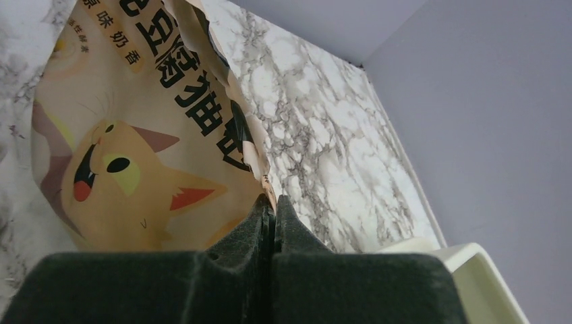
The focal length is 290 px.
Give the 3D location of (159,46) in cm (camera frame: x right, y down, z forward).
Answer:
(-7.2, -6.6, 16.3)

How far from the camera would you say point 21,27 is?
0.28 m

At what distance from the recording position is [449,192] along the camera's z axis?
0.60m

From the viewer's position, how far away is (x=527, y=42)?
20.69 inches

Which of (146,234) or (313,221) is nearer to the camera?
(146,234)

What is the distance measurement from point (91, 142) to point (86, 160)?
0.01 meters

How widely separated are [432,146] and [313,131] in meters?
0.31

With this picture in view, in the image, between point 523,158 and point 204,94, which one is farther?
point 523,158

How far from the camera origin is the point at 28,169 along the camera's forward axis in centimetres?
23.0

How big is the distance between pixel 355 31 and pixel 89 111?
2.303ft

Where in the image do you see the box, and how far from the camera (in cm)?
[475,270], 32.6 cm

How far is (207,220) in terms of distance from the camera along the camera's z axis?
6.59 inches

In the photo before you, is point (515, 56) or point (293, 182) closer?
point (293, 182)

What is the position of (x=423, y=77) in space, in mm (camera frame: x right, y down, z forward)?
(320, -201, 682)

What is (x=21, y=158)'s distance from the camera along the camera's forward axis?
231 millimetres

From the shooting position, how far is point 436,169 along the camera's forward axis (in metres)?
0.63

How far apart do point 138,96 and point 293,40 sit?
519 mm

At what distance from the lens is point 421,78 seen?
0.69m
